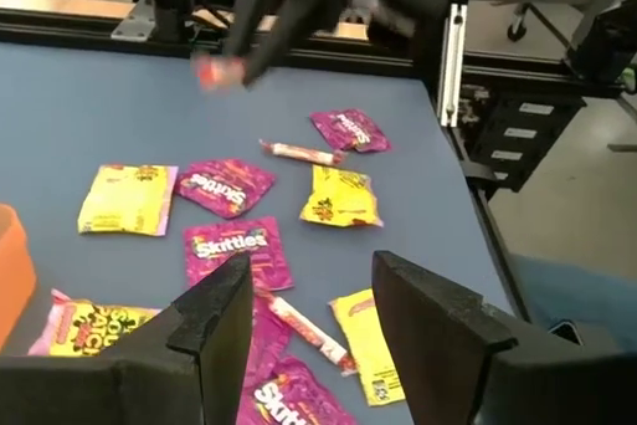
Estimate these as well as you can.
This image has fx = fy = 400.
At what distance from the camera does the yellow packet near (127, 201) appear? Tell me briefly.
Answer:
In this image, the depth of the yellow packet near (127, 201) is roughly 0.358 meters.
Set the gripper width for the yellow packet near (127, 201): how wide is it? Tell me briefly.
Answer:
A grasp on the yellow packet near (127, 201) requires a jaw opening of about 0.076 meters.
